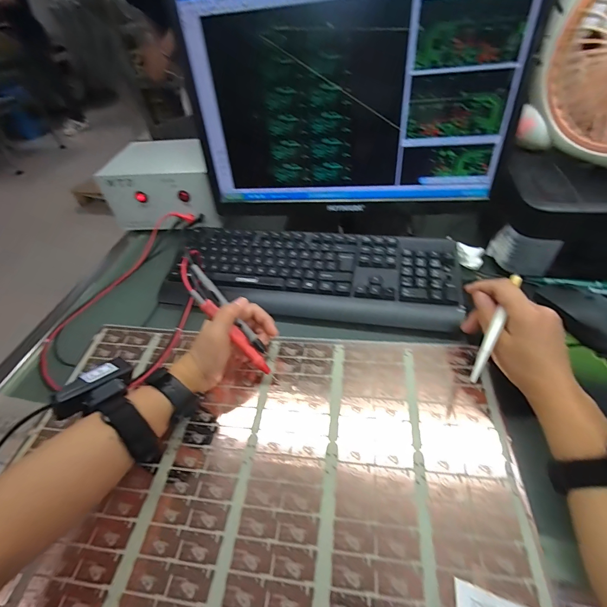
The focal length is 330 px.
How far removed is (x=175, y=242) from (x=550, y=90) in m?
0.603

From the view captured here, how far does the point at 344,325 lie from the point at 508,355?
7.55 inches

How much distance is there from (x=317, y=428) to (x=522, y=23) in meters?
0.502

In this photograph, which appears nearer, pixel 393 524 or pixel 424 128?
pixel 393 524

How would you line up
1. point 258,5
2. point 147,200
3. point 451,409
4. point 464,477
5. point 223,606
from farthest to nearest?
point 147,200
point 258,5
point 451,409
point 464,477
point 223,606

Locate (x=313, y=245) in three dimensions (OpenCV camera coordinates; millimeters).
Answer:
(16, -90, 511)

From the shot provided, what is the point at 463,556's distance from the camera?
0.268m

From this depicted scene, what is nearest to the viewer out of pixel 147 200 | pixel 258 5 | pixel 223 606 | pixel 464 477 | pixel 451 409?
pixel 223 606

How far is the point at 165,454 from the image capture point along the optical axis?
34.4 centimetres

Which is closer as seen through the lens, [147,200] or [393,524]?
[393,524]

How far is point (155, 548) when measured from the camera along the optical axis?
28.9 cm

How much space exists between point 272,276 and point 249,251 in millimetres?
69

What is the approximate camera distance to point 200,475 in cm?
32.8

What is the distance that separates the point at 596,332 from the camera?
14.68 inches

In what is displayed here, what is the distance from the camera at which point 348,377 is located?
390 mm

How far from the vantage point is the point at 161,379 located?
1.098 feet

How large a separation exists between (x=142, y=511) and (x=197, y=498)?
0.171ft

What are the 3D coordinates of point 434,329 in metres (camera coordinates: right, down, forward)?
(0.172, 0.034, 0.427)

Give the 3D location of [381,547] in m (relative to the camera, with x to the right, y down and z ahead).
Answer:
(0.067, 0.208, 0.277)

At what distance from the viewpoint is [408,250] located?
482 mm

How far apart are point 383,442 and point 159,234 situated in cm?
50.8

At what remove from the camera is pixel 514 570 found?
0.845ft

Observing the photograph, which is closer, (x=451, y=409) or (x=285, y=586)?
(x=285, y=586)
